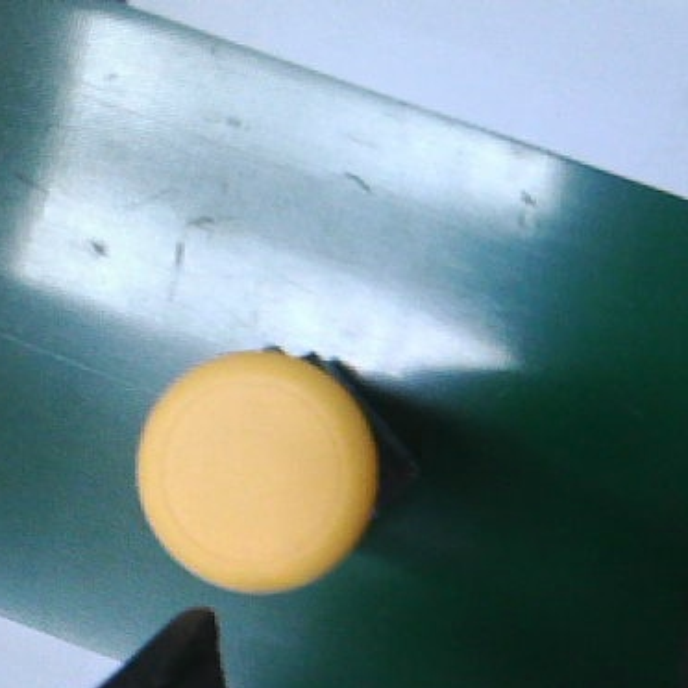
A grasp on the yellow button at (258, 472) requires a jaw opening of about 4 cm.
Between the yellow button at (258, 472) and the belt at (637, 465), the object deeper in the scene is the belt.
